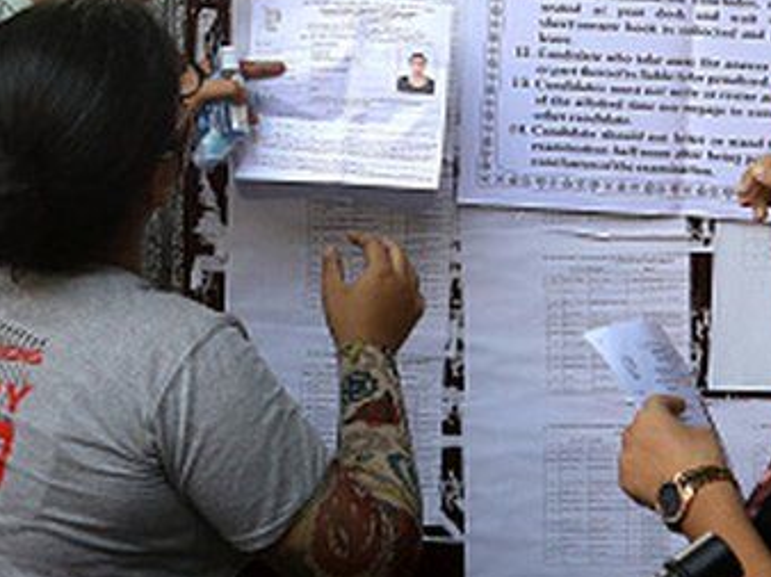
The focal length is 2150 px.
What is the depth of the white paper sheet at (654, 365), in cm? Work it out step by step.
Endpoints: (628, 318), (707, 426)
Actual span: about 16.4 cm
Span in the image = sqrt((707 - 628)^2 + (426 - 318)^2) = 134 px
Distance = focal length * actual span / span in the image = 2150 * 16.4 / 134 = 263.1 cm
